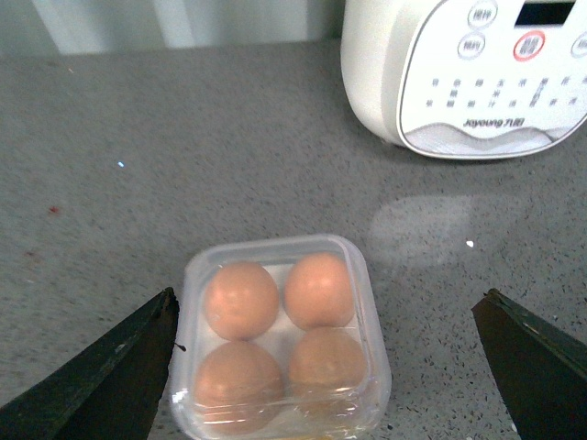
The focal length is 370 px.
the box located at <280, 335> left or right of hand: Left
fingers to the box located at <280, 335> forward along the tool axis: 53 mm
